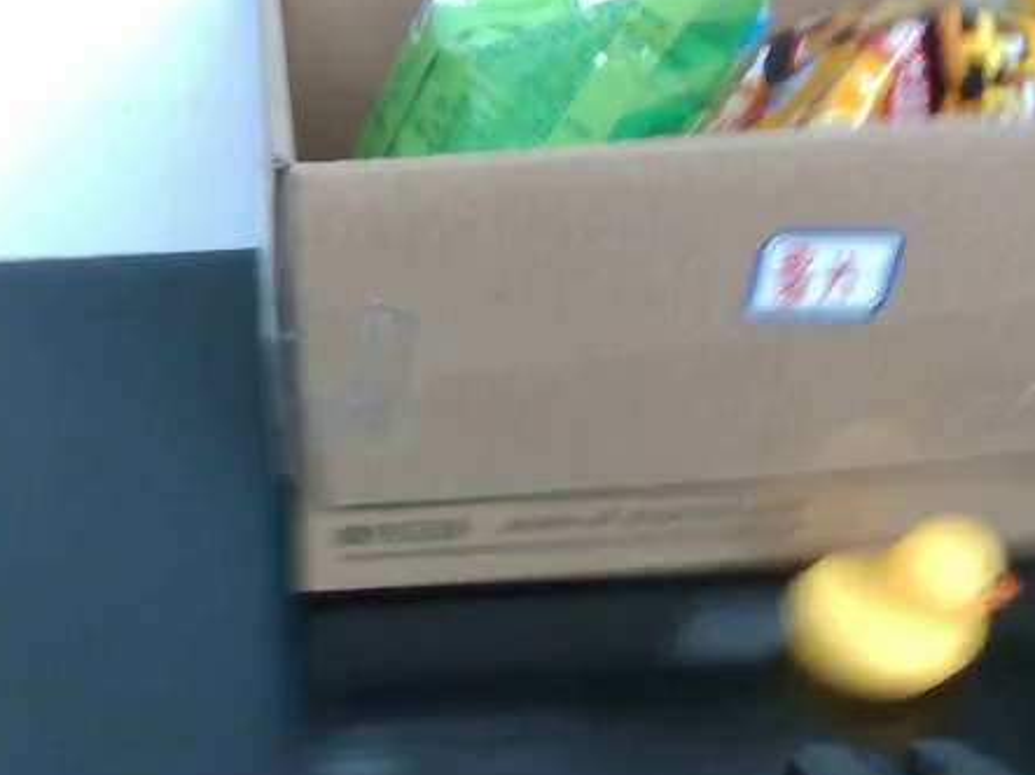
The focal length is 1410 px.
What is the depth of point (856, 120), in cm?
43.9
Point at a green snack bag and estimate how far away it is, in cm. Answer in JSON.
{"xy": [582, 31], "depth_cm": 41.3}
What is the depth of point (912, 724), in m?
0.403
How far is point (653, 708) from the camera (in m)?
0.409
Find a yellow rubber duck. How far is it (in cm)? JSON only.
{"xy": [888, 624], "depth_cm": 41.3}
